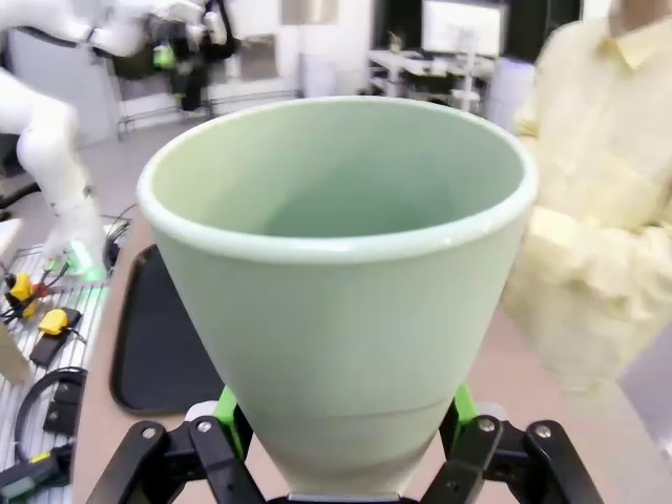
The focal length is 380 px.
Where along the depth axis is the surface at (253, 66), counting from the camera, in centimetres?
361.6 centimetres
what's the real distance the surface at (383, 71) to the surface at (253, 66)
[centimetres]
142.3 centimetres
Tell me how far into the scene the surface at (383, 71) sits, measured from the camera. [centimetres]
320.8 centimetres
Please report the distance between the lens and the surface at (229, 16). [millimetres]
3142 millimetres
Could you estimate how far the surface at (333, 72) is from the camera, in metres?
3.871 metres
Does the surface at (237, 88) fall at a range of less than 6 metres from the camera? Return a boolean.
true
